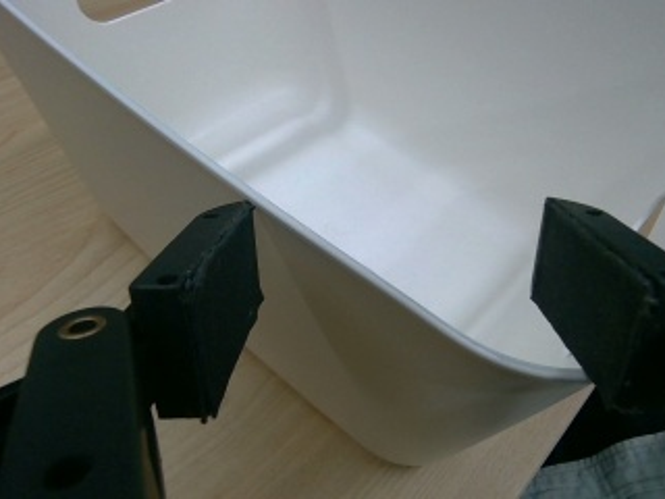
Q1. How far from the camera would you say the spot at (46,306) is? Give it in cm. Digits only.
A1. 24.8

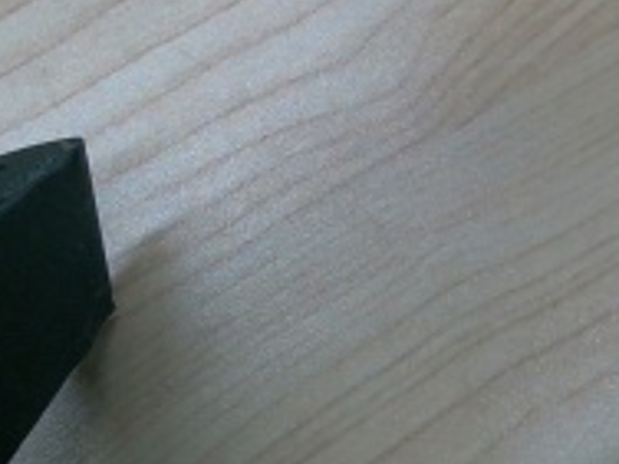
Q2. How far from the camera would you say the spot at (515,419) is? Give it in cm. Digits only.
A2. 9.8

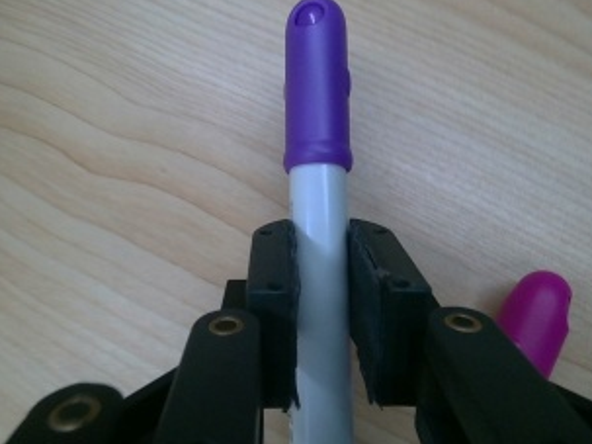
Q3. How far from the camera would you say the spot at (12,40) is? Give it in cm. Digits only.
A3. 14.9

